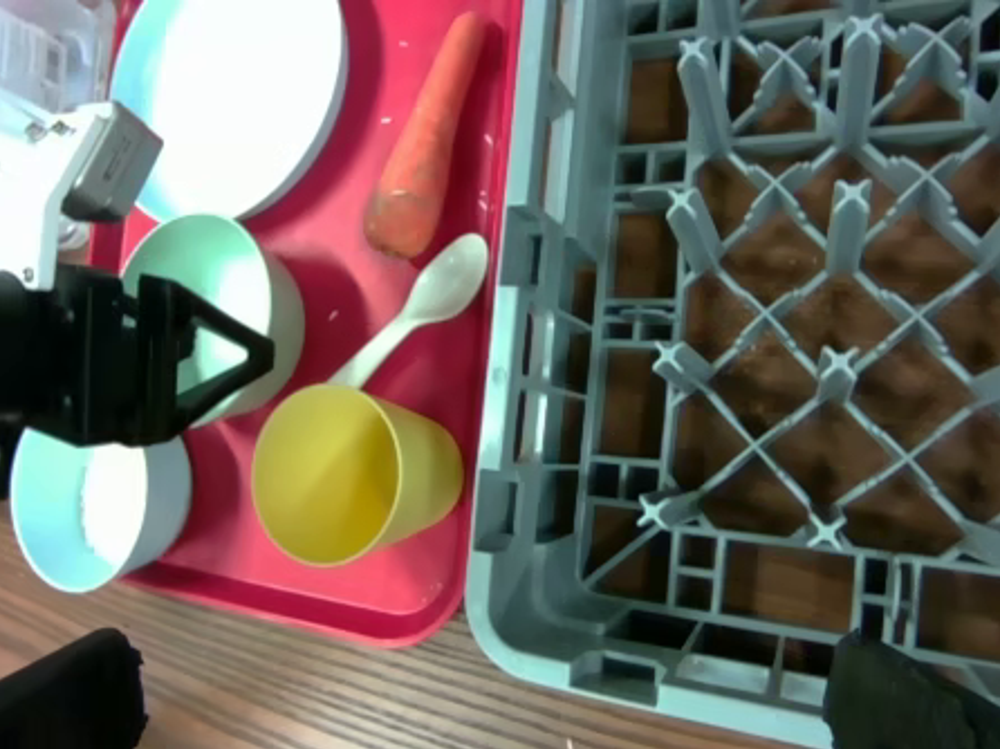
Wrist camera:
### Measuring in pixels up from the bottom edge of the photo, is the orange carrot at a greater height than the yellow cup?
yes

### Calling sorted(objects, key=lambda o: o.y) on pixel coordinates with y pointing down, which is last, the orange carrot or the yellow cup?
the yellow cup

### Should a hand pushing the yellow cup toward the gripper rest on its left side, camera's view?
yes

